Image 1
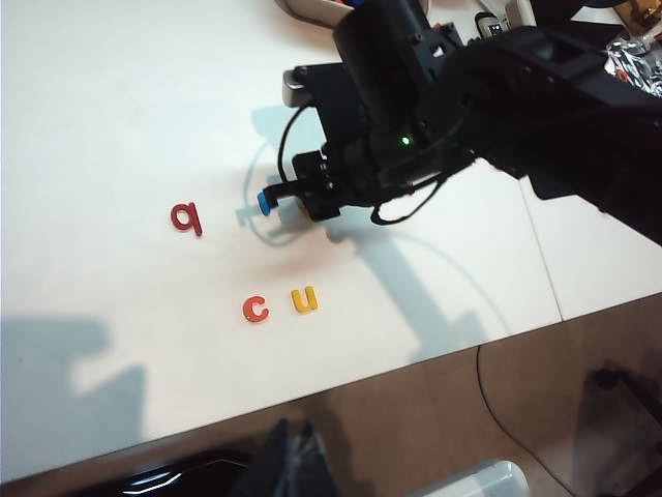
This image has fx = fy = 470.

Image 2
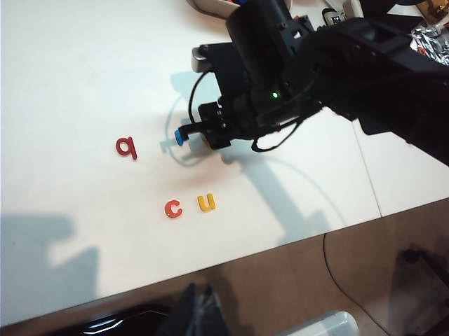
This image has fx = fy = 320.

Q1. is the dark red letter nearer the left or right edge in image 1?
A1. left

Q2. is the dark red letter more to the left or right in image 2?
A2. left

